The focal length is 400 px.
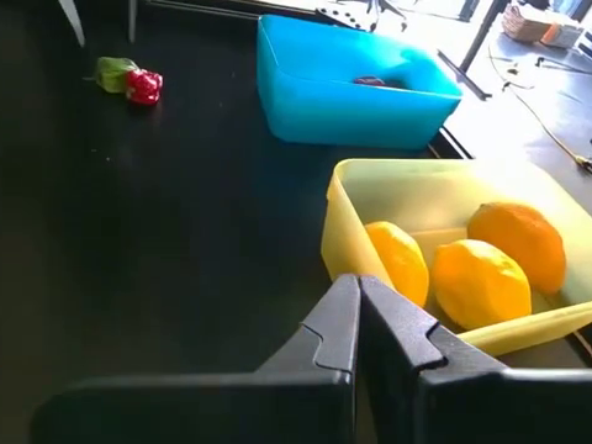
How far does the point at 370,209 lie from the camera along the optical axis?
11.16 inches

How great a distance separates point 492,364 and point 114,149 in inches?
12.36

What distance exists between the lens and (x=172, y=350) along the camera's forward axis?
0.215m

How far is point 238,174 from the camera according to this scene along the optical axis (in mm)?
325

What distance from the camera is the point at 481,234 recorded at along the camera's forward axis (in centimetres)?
28.8

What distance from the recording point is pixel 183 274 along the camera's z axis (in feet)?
0.817

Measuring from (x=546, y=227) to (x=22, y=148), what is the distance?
0.372 metres

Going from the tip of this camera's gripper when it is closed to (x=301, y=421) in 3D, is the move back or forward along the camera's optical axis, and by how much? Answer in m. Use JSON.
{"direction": "back", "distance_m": 0.073}

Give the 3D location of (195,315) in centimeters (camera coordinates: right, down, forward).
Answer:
(-5.6, 5.3, 23.2)

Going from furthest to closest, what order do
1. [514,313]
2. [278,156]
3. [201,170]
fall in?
[278,156], [201,170], [514,313]

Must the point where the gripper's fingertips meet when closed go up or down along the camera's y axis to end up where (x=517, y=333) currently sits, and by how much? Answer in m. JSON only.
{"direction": "down", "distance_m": 0.040}

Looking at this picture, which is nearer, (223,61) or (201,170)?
(201,170)

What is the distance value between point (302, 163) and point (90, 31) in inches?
11.07

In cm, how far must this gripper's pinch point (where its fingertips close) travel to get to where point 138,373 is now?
14.7

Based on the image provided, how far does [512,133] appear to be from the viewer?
8.190 ft

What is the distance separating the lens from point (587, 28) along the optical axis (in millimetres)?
4143

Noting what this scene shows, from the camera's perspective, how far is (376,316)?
3.14 inches

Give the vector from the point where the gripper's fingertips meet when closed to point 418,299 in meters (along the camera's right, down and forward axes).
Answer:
(0.053, 0.026, 0.122)

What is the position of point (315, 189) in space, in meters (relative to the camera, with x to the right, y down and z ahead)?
(0.016, -0.027, 0.332)

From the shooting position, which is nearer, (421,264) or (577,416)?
(577,416)

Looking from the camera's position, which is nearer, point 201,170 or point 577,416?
point 577,416

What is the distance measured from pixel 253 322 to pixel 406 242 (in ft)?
0.334

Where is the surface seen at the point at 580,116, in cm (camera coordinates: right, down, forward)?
(227.9, -84.7, 303.9)

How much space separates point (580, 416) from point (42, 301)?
0.244m

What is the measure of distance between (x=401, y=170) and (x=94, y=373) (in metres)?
0.212

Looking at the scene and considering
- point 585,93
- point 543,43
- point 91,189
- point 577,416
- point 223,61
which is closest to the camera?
point 577,416

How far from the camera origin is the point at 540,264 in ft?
0.863
